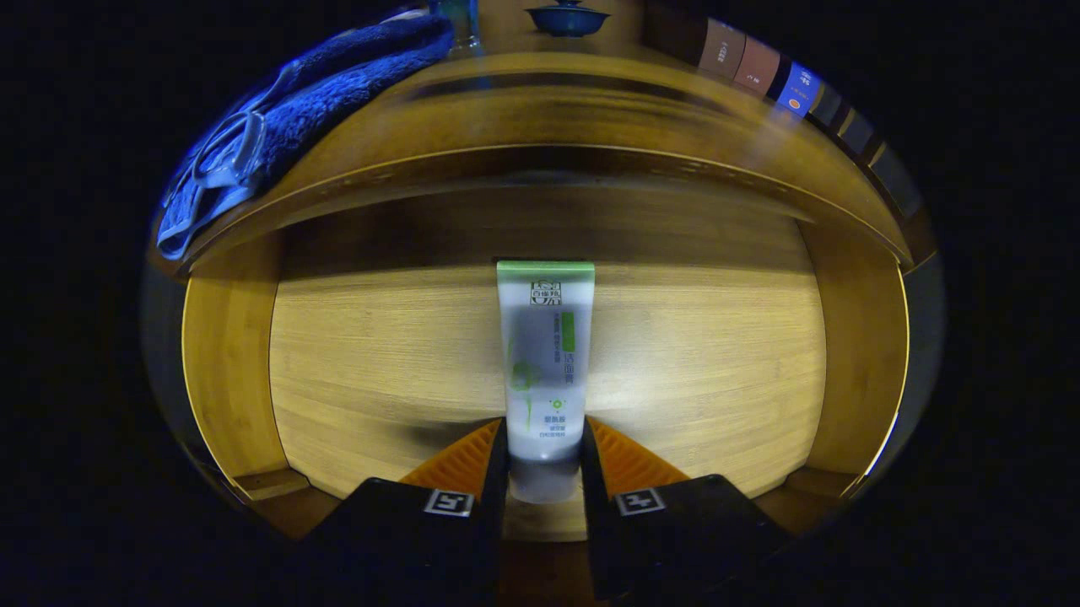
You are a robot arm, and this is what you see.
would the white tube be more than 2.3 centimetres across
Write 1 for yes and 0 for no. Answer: 1
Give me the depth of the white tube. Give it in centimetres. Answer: 11.2
